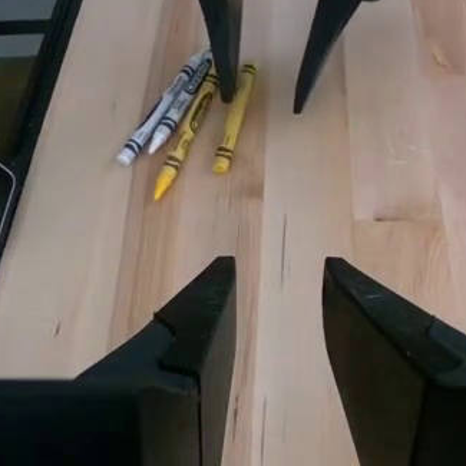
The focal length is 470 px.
Would you say the yellow crayon at [248, 70] is less than 300 millimetres from the gripper's fingertips? Write 1 for yes and 0 for no.
1

